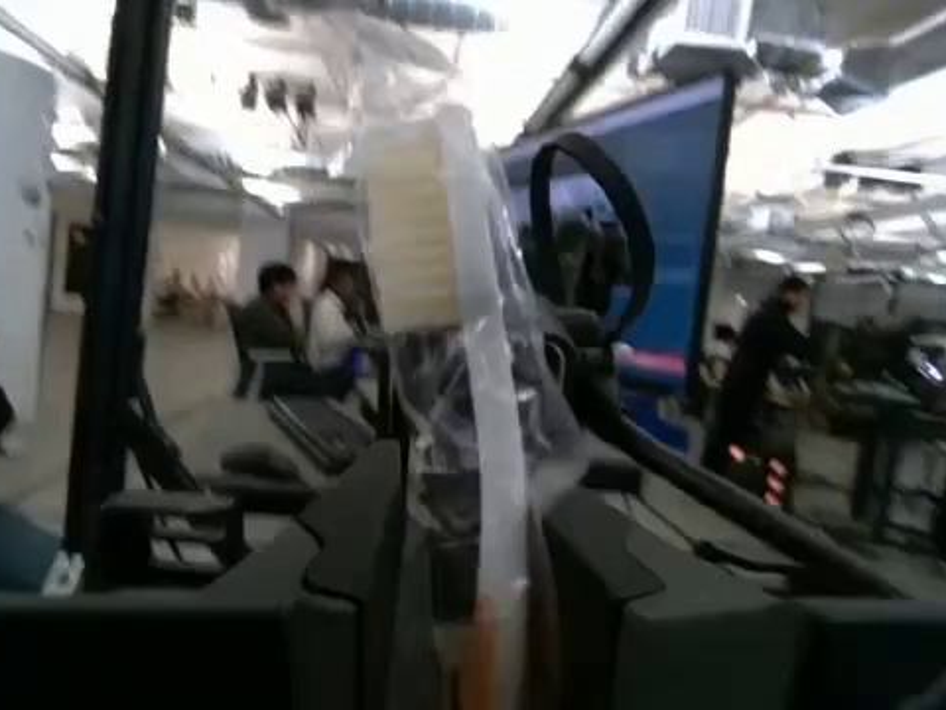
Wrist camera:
Straight-line distance, gripper fingertips to the wrapped toothbrush at (434, 259)?
Around 3.6 centimetres

